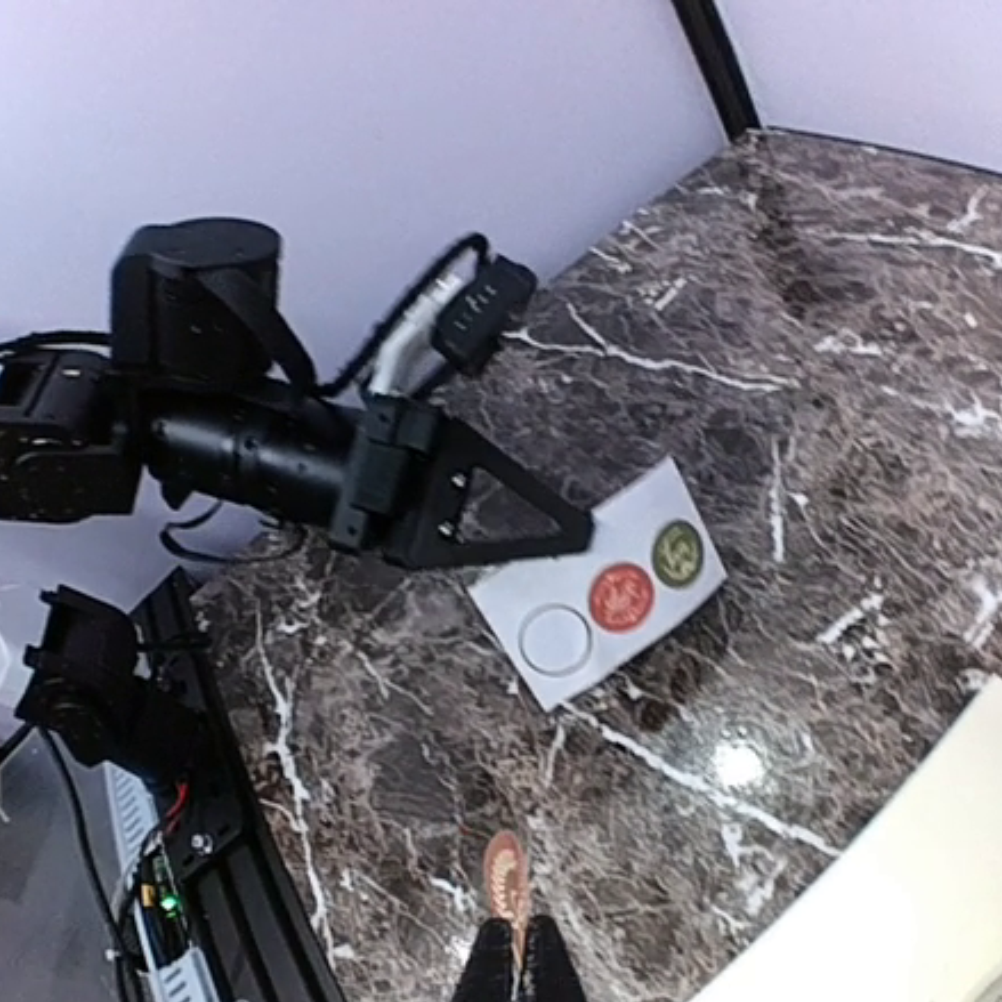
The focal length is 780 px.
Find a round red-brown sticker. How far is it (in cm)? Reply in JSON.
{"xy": [619, 599], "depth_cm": 35.6}
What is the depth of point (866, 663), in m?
0.337
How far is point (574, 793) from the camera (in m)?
0.369
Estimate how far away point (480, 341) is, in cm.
32.9
